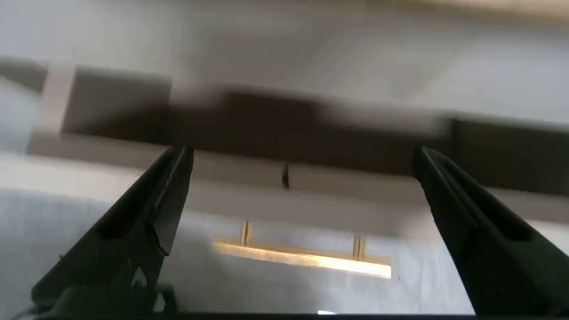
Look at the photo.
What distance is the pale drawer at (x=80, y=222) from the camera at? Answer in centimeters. That's 63.2cm.
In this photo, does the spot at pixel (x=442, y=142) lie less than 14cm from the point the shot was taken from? no
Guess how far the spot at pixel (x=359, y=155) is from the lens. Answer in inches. It's 12.6in away.
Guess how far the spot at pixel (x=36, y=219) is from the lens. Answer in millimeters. 637mm from the camera.
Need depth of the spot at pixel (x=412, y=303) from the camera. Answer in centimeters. 60.1cm from the camera.
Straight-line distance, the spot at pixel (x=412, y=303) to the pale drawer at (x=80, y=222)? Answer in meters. About 0.728m.
